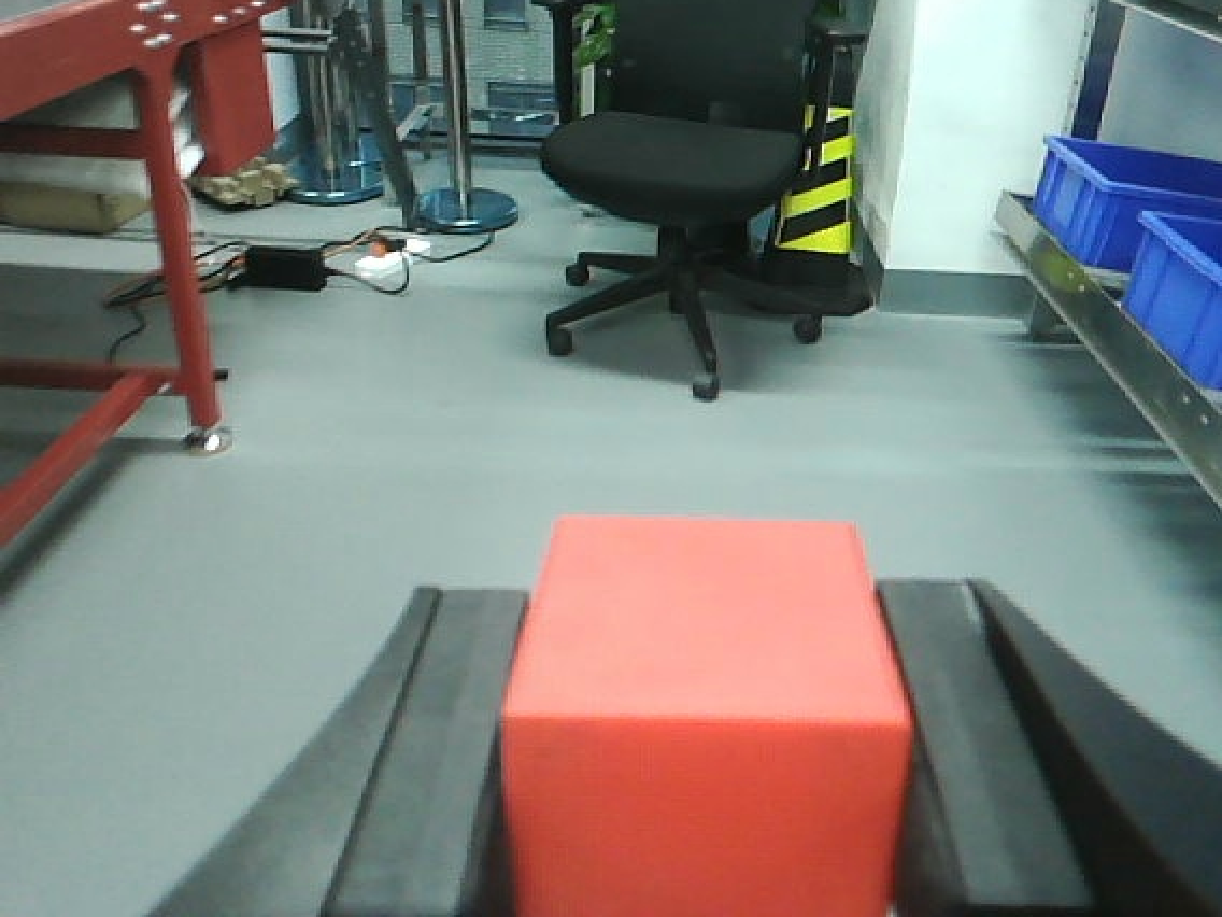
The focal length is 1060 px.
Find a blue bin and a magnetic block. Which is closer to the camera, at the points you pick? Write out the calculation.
Blue bin: at (1098, 186), depth ≈ 194.7 cm
Magnetic block: at (711, 724), depth ≈ 8.4 cm
Comparison: 8.4 < 194.7
Closer to the camera: magnetic block
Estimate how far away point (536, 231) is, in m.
3.074
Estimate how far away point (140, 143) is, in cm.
169.1
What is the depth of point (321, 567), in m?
1.636
